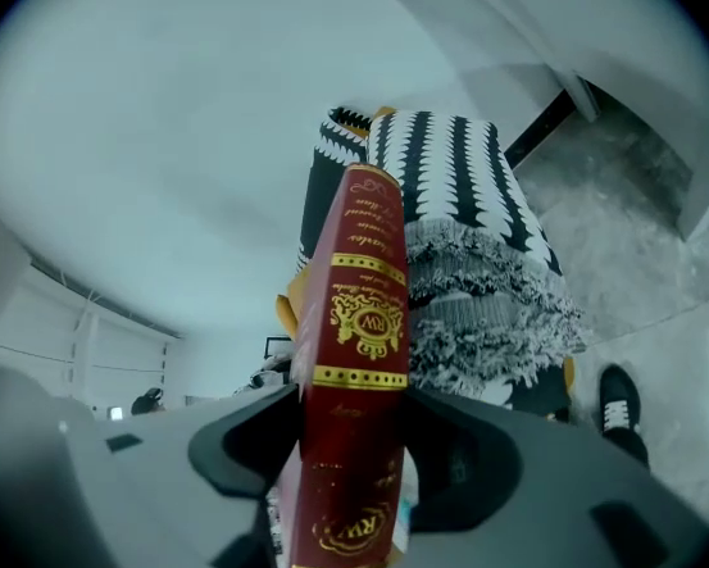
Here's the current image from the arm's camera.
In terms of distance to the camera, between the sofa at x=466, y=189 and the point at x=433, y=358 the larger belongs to the sofa at x=466, y=189.
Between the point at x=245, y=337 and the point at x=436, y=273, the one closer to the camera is the point at x=436, y=273.
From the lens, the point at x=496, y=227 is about 17.6 cm away.
